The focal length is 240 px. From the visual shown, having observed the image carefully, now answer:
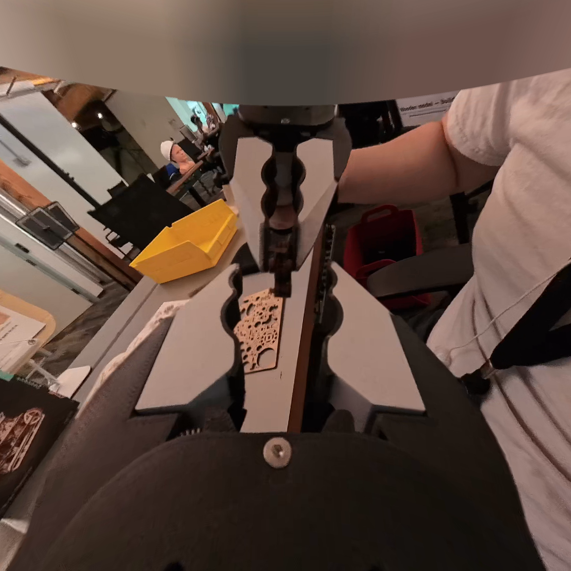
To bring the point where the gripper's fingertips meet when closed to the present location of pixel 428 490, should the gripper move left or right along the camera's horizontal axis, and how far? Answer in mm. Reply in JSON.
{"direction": "right", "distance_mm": 27}

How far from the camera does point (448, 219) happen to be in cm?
133.4

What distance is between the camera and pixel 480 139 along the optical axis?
24.9 cm

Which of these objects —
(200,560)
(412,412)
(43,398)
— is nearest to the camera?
(200,560)

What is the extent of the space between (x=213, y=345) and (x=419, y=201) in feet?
1.200

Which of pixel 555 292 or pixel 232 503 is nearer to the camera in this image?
pixel 232 503

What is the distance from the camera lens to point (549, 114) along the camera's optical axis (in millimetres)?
157

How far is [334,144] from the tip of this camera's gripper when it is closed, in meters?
0.090

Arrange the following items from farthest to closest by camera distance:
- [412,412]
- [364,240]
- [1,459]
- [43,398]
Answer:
[364,240] → [43,398] → [1,459] → [412,412]

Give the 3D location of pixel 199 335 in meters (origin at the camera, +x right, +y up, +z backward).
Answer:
(-0.030, -0.018, -0.084)

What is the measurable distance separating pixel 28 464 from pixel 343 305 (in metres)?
0.660

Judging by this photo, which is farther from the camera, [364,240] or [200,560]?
[364,240]

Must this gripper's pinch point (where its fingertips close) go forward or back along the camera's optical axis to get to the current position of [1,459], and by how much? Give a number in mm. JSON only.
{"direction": "forward", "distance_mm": 248}

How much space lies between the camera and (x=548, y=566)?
6.15 inches

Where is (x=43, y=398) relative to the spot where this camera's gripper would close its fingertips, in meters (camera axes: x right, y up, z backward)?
(-0.466, -0.233, -0.310)

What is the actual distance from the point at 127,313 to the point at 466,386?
2.780ft

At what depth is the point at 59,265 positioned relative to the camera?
3.595 m

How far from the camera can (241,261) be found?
56.3 centimetres

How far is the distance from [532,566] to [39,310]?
2.619ft

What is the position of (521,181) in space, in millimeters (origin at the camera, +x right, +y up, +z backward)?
(174, 77, -177)

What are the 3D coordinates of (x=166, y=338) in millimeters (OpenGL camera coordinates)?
(-41, -18, -83)

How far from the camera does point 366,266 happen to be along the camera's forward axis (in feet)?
3.222

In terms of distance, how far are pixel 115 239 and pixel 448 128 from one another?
115.16 inches

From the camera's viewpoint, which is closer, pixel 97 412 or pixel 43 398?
pixel 97 412

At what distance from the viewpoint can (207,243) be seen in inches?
32.77

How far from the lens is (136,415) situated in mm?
61

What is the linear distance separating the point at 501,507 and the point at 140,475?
0.070m
